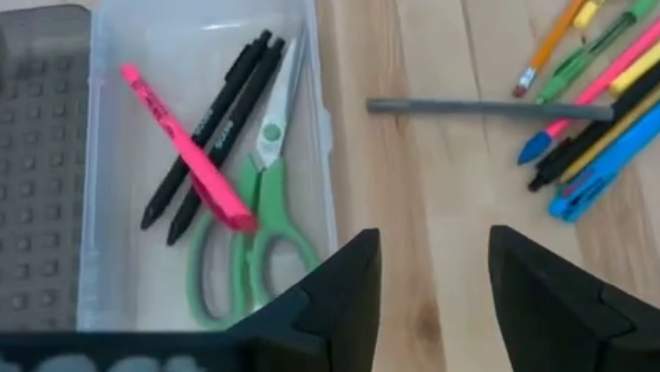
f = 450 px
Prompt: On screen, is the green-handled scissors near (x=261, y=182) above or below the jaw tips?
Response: Above

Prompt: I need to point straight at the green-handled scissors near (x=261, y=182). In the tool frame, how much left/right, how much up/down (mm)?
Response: 92 mm to the left, 42 mm down

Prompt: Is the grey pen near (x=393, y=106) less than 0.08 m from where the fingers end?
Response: No

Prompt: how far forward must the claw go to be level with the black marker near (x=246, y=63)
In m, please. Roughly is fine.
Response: About 0.19 m

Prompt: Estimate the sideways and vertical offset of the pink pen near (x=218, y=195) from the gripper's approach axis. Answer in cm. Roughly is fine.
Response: 11 cm to the left, 4 cm down

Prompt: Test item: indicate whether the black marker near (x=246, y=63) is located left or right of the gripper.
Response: Left

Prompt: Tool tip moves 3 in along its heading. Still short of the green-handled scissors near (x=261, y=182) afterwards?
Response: Yes

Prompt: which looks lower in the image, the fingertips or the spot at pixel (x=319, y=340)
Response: The spot at pixel (x=319, y=340)

